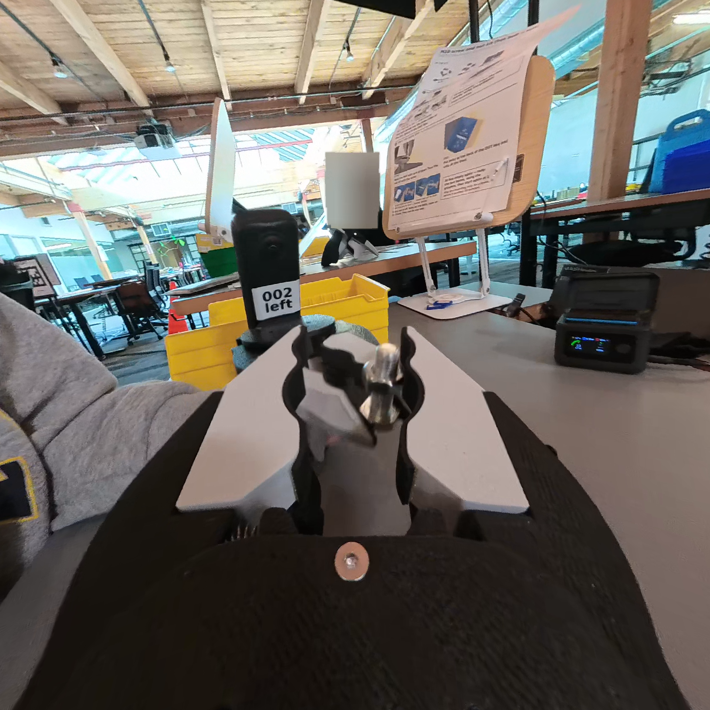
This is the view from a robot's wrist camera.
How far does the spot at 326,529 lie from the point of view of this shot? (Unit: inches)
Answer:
7.7
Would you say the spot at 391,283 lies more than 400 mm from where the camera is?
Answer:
Yes
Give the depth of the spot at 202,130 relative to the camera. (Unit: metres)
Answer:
4.983
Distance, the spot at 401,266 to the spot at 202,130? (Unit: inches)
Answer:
241.5
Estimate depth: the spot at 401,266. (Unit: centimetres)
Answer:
73.7
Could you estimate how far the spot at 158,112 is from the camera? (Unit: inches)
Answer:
183.9
